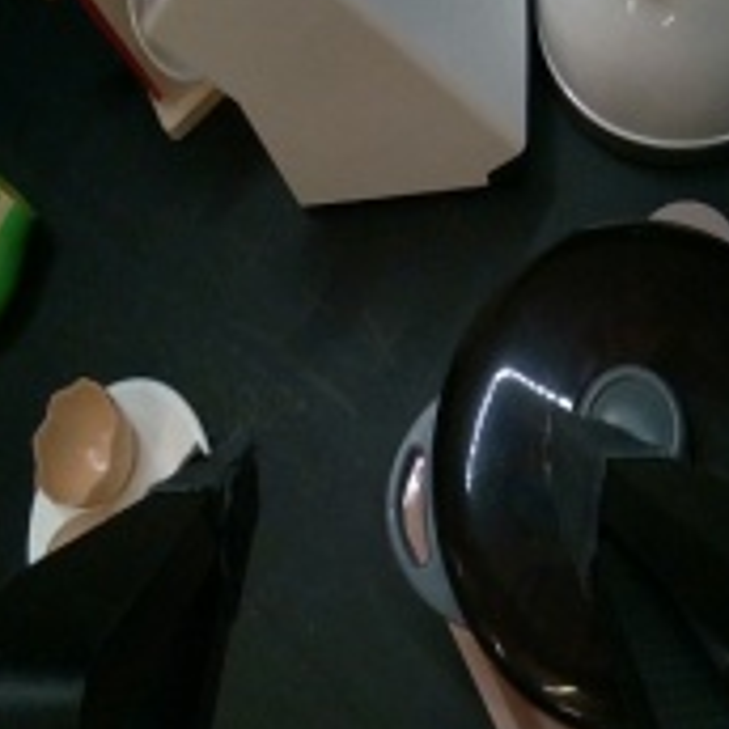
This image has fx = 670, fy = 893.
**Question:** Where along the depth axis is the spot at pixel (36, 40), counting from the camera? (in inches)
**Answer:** The spot at pixel (36, 40) sits about 17.8 in away.

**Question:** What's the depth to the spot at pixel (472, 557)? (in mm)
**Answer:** Close to 200 mm.

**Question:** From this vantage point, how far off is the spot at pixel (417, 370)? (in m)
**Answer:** Its depth is about 0.292 m.

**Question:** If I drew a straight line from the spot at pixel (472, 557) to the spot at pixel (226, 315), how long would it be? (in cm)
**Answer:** Around 18.1 cm, point to point.

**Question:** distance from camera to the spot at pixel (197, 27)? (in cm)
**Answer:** 23.9 cm or so.

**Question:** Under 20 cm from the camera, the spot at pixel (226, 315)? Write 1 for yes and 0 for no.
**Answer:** 0

